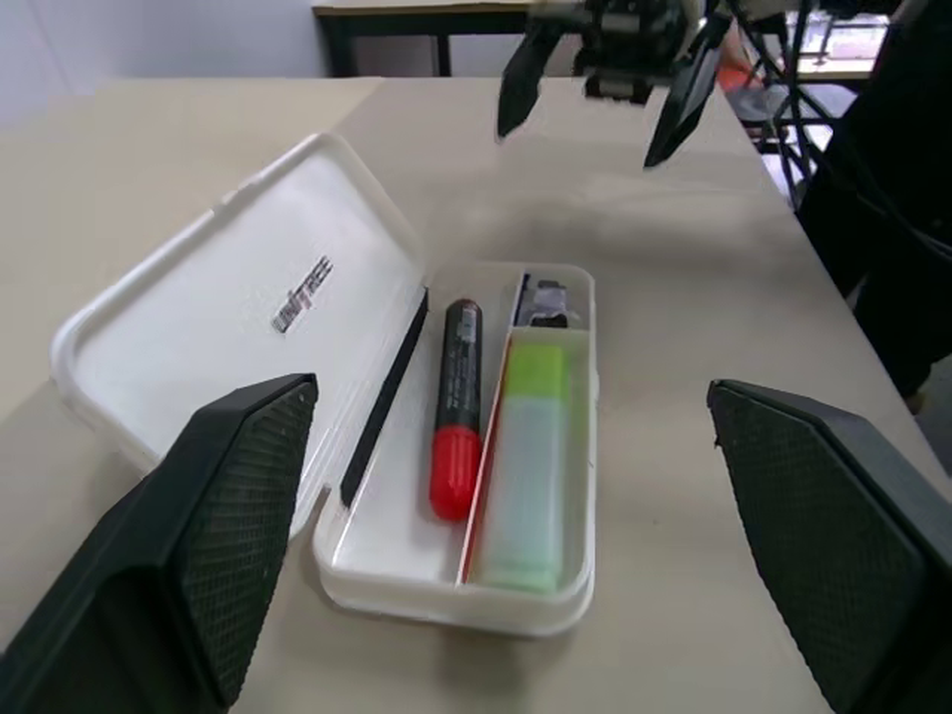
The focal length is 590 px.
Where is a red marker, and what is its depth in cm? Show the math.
Position in the image: (454, 405)
Edge pixels: (436, 409), (479, 412)
Apparent size = √((479 - 436)² + (412 - 409)²) = 43 px
Real size ≈ 1.7 cm
Depth = focal length × real size / apparent size = 590 × 1.7 / 43 = 23.3 cm
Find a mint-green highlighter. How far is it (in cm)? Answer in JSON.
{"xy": [527, 460], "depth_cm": 21.0}
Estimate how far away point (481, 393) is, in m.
0.250
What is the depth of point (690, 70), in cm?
29.0
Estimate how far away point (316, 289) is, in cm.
22.3
